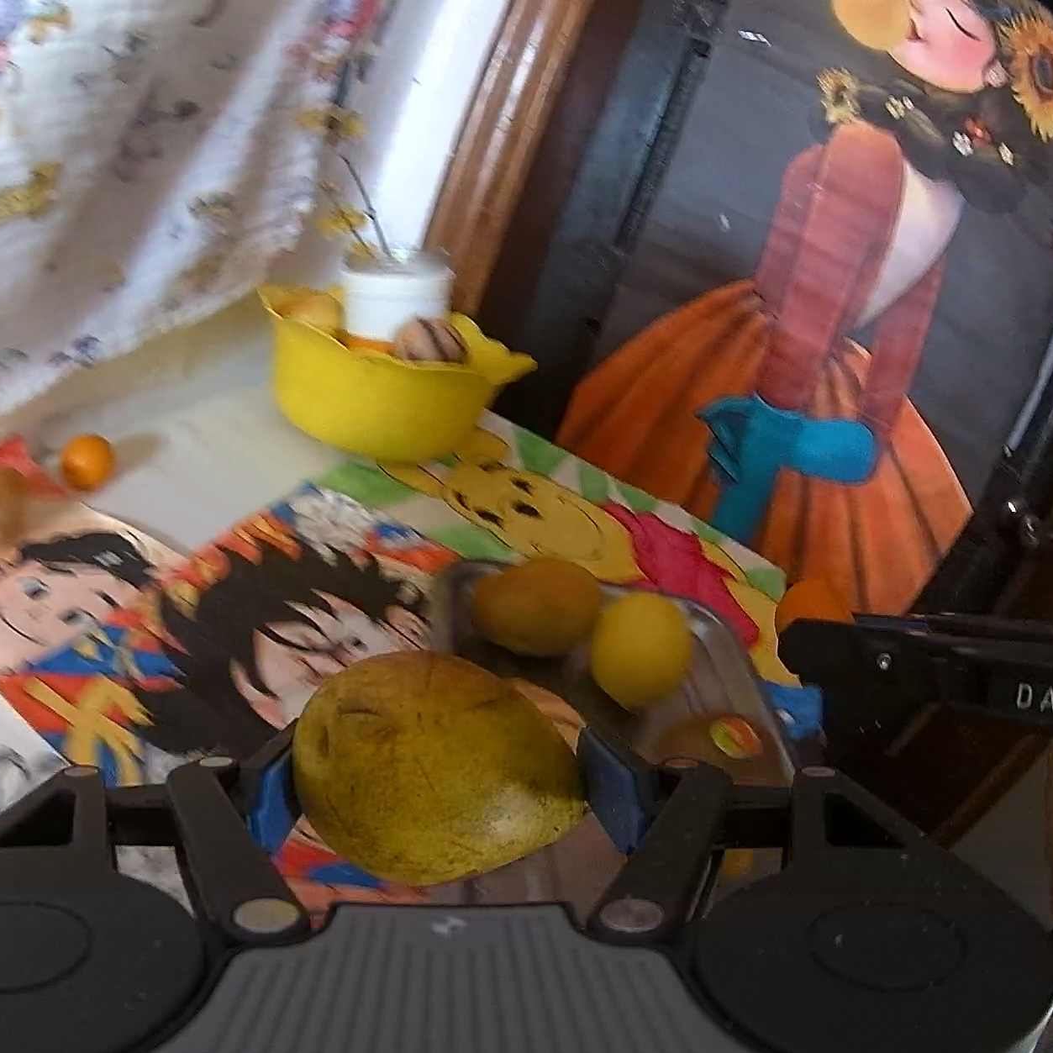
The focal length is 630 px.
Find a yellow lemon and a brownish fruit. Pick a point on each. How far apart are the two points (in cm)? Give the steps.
Yellow lemon: pixel (641, 648), depth ≈ 30.0 cm
Brownish fruit: pixel (536, 608), depth ≈ 31.4 cm
Difference in the image plane ≈ 5.5 cm
Depth difference = 31.4 - 30.0 = 1.4 cm
Straight-line distance = √(difference in the image plane² + depth difference²) = √(5.5² + 1.4²) = 5.7 cm
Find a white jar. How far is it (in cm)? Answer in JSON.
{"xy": [397, 297], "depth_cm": 40.1}
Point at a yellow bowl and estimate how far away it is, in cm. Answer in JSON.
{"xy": [381, 396], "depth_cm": 41.0}
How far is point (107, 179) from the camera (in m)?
0.254
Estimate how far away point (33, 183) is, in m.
0.194
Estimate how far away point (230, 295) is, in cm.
40.7
